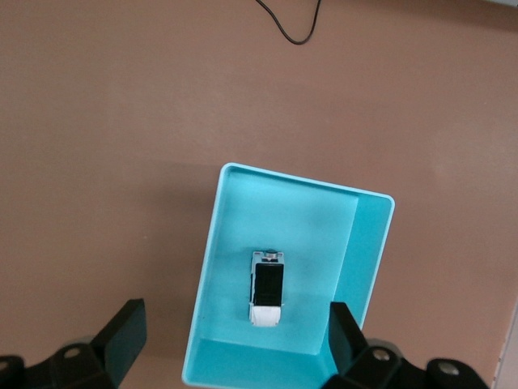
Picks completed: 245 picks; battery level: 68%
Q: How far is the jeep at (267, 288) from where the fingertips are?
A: roughly 32.4 cm
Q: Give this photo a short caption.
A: Toy vehicle in a blue bin
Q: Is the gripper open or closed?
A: The gripper is open, with its two black fingers wide apart.
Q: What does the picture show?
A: A small white and black toy vehicle sits in a light blue bin on a brown surface, with two black gripper fingers at the bottom and a dark cable at the top.
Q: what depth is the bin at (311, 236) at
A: roughly 53.0 cm
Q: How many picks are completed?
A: 245 picks
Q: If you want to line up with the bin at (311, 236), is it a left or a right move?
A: right
